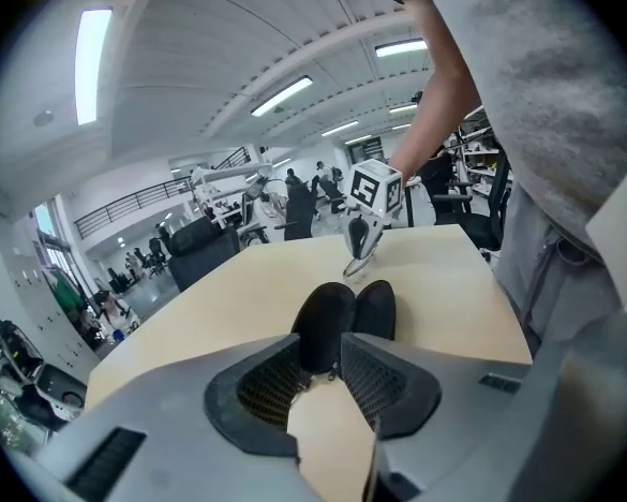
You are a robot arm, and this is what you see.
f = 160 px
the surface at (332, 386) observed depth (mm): 163
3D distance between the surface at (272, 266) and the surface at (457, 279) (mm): 515
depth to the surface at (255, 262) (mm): 642
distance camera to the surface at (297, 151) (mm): 5183
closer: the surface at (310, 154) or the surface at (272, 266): surface at (272, 266)
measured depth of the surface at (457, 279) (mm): 242
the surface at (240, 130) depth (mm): 3006
